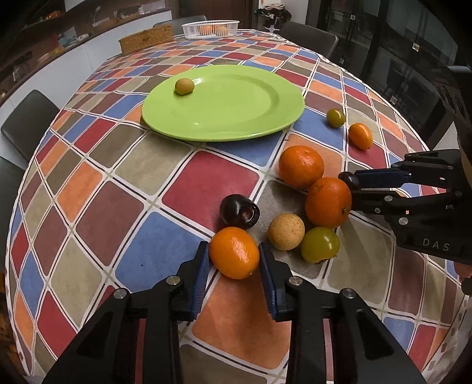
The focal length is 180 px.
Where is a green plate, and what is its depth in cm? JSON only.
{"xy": [233, 102], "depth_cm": 22.2}
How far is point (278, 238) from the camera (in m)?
0.118
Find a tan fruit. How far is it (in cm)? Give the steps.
Location: (286, 232)
Edge pixels: (280, 249), (292, 213)
Apparent size = √((292 - 280)² + (249 - 213)²) = 38 px
True size ≈ 2.6 cm
Depth = focal length × true size / apparent size = 180 × 2.6 / 38 = 12.3 cm
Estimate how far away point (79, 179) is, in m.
0.166
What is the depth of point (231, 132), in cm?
16.9
